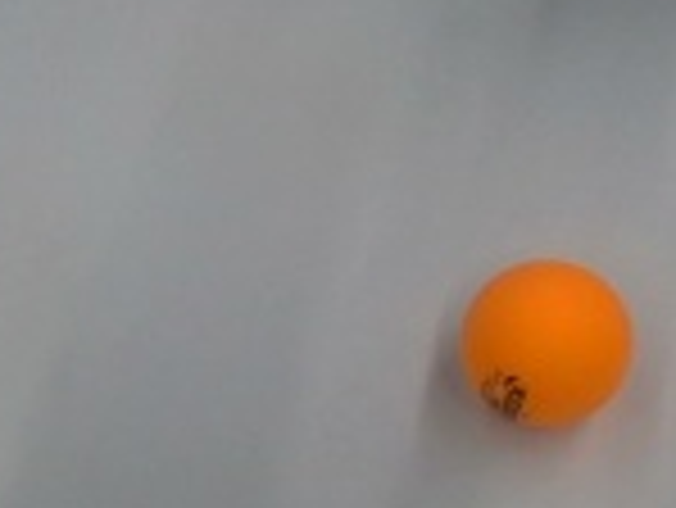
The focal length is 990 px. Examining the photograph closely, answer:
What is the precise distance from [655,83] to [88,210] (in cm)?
17.6

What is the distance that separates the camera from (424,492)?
253 mm

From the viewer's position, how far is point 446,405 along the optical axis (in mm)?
264

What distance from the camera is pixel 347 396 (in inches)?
10.61

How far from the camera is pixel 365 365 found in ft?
0.90

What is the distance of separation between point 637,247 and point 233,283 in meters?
0.11

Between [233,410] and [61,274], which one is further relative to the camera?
[61,274]

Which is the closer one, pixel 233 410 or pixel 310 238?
pixel 233 410

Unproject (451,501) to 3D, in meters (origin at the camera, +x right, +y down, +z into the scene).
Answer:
(0.029, 0.064, 0.251)

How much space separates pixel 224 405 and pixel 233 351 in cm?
1.7

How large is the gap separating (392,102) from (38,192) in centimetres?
11.9

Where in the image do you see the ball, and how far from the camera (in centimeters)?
[546,342], 22.9 centimeters

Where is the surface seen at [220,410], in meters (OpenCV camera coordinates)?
(-0.034, 0.044, 0.274)

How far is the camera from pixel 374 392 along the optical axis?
26.9 cm

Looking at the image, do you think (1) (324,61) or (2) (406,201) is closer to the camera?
(2) (406,201)

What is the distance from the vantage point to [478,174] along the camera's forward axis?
0.30 metres

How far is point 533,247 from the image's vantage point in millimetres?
283

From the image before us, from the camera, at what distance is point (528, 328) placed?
0.23m
